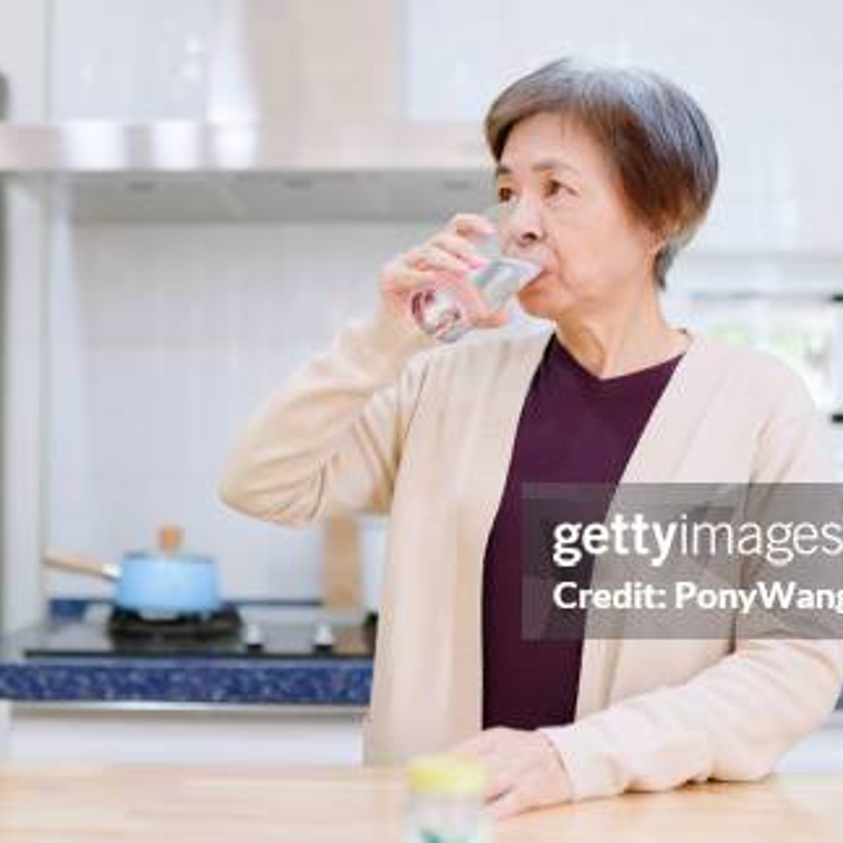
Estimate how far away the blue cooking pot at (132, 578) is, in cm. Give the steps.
Edge pixels: (43, 557), (223, 604)
Actual span ≈ 29.9 cm
Span in the image = √((223 - 43)² + (604 - 557)²) = 186 px
Focal length ≈ 1390 px
Distance from the camera = focal length · actual span / span in the image = 1390 · 29.9 / 186 = 223.4 cm
